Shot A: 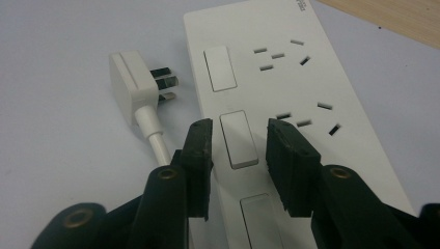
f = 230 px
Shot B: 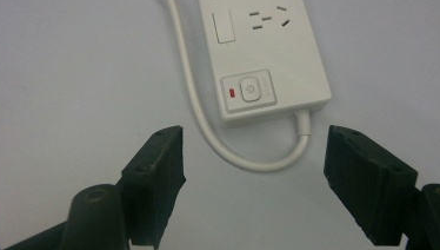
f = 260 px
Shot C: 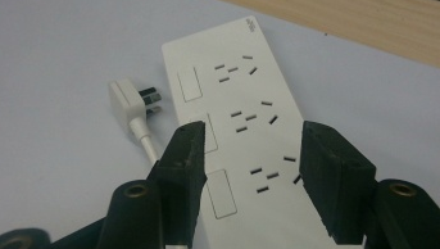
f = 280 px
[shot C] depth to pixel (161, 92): 24.9 centimetres.
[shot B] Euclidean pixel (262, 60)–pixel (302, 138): 6.7 centimetres.
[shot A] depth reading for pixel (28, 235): 12.5 centimetres.
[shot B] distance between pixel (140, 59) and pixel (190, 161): 10.2 centimetres.
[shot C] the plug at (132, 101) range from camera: 20.8 centimetres.
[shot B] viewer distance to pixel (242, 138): 20.5 centimetres.
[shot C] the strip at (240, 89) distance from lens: 21.1 centimetres.
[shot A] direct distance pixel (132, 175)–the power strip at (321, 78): 12.4 centimetres.
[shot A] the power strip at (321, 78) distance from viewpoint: 12.8 centimetres.
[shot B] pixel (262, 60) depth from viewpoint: 19.5 centimetres.
